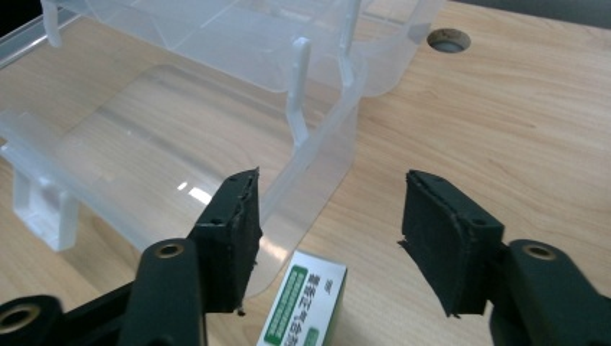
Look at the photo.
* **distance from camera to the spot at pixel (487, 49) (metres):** 0.361
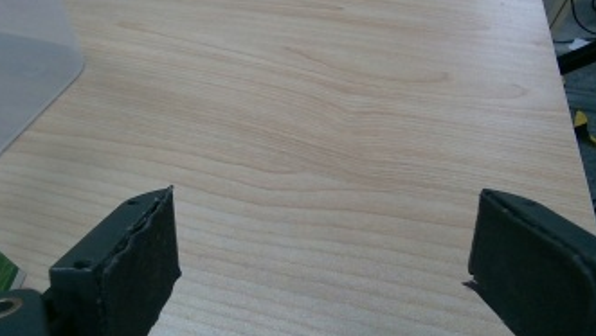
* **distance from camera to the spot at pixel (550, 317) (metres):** 0.073
